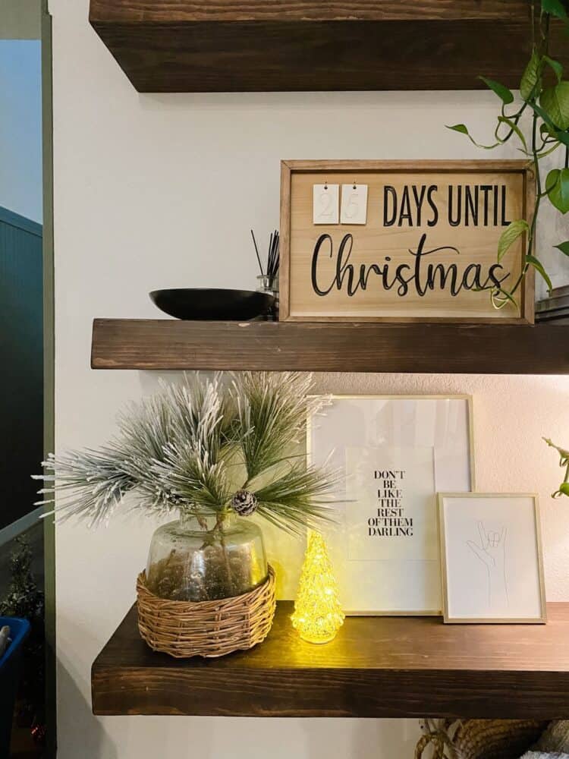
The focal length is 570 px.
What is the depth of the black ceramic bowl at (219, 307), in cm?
76.5
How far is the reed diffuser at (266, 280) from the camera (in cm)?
86.4
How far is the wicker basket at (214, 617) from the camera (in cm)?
74.7
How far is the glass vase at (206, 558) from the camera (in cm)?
77.9
